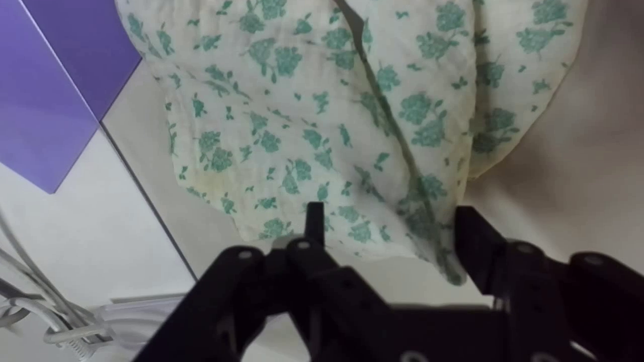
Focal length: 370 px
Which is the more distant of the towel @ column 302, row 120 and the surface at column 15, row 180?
the surface at column 15, row 180
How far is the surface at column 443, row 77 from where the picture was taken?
16.4 cm
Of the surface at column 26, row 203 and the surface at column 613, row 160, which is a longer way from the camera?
the surface at column 26, row 203
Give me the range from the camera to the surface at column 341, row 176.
19.8 cm
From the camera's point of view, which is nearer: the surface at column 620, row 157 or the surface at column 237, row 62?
the surface at column 237, row 62
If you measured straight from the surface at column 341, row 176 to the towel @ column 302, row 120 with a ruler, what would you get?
3.8 cm
